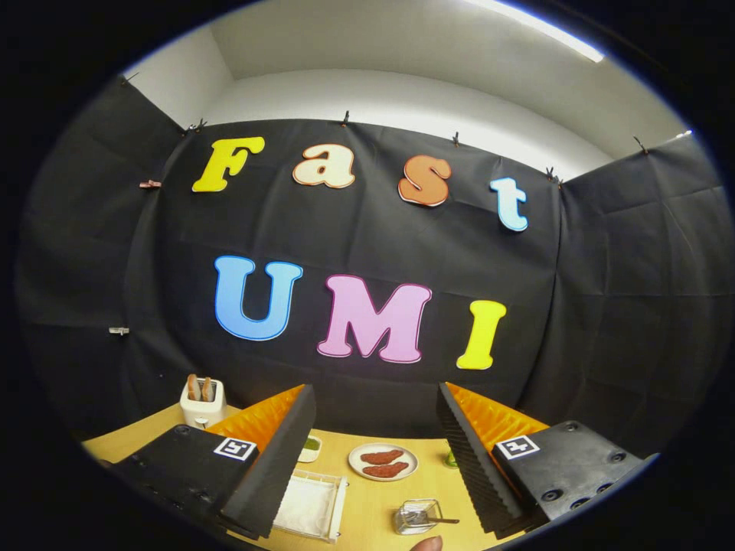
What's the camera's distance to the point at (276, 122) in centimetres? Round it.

83

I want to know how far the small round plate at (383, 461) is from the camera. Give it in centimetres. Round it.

50

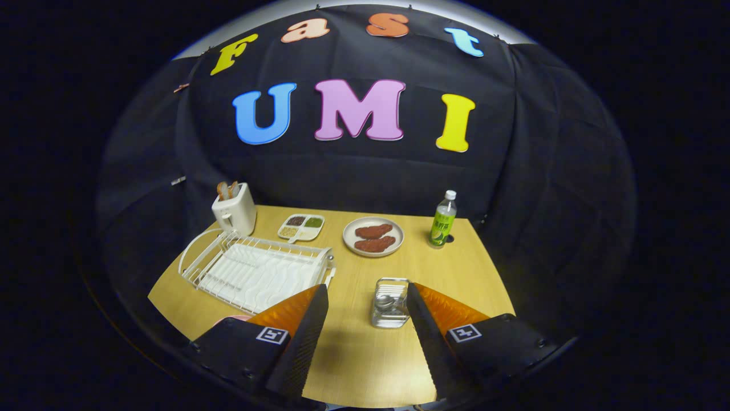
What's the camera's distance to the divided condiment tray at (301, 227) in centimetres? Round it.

64

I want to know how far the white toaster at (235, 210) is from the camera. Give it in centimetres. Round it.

50

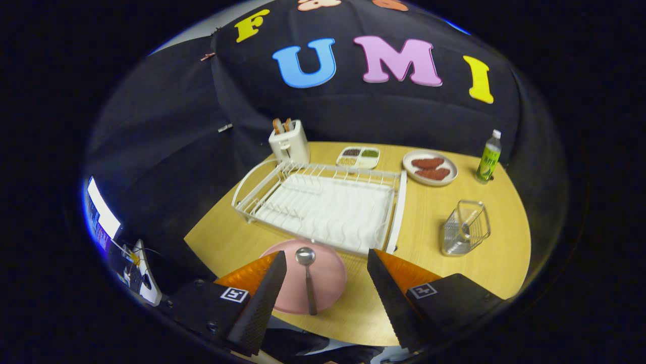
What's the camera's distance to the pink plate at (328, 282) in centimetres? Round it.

27

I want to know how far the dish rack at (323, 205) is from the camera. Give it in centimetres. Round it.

44

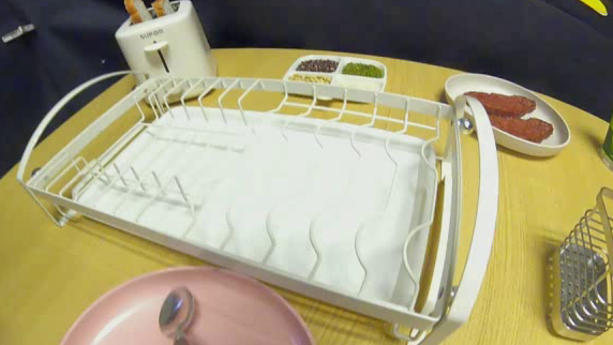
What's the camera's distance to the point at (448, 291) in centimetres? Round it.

17

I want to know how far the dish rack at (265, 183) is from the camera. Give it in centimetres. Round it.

35

